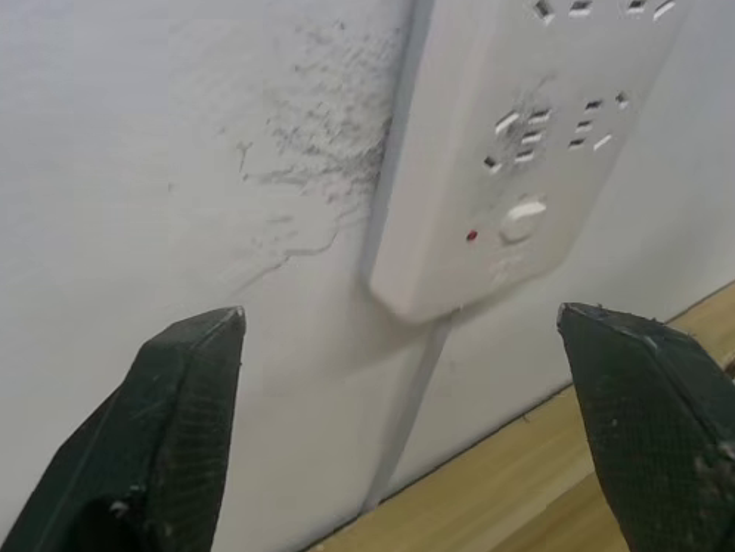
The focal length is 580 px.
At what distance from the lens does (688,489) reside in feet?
0.212

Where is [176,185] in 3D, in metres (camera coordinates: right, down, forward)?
(-0.044, -0.021, 0.134)

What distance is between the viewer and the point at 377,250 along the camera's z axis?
0.183 metres

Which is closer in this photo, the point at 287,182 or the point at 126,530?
the point at 126,530

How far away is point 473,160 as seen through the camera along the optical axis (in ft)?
0.497

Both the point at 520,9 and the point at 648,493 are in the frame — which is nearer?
the point at 648,493

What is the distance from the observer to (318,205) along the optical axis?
0.543 ft

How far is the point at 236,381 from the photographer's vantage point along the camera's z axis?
94 millimetres

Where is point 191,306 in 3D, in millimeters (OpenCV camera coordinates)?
(-48, 8, 159)

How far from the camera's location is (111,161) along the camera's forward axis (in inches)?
4.78

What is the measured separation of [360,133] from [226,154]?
3.9 centimetres

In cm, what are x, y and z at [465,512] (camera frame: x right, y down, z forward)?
(5.4, 13.2, 32.7)

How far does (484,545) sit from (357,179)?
0.766 ft

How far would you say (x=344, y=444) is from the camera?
0.264 m

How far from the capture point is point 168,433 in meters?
0.064

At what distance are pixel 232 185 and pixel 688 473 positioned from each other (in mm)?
114

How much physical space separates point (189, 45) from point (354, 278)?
3.77 inches

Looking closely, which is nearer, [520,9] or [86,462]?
[86,462]

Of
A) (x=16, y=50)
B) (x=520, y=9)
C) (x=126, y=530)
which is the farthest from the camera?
(x=520, y=9)

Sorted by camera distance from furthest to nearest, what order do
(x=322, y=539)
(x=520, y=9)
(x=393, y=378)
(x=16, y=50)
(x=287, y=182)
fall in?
(x=322, y=539), (x=393, y=378), (x=287, y=182), (x=520, y=9), (x=16, y=50)

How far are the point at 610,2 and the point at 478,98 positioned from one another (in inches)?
1.68

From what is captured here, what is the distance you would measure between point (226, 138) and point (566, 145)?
0.099 metres

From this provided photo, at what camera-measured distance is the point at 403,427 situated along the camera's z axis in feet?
0.956
